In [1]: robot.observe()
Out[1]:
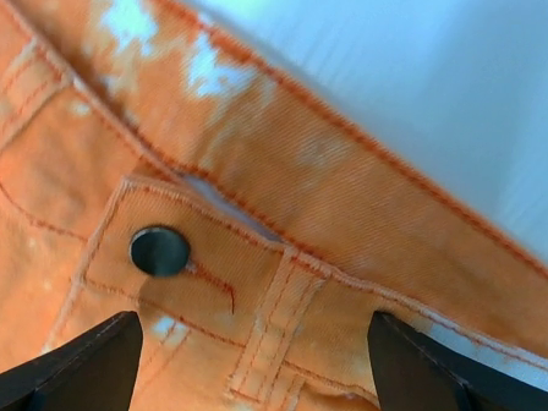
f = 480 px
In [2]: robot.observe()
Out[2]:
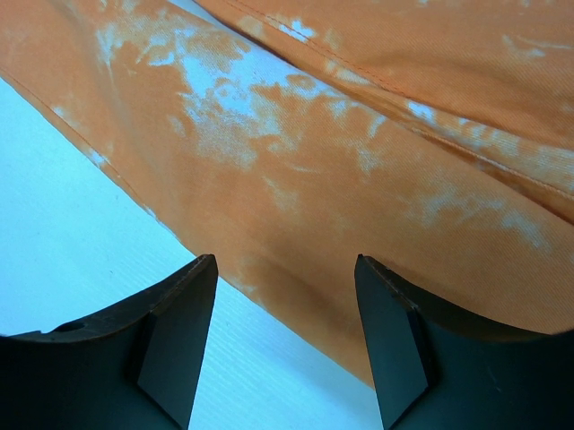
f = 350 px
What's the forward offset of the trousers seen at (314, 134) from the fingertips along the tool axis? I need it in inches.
2.0 inches.
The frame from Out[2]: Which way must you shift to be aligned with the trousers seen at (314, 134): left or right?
Right.
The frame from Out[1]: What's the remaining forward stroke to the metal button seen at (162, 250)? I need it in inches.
0.5 inches.
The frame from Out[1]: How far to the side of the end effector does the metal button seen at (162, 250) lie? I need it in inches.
Left 1.0 inches.
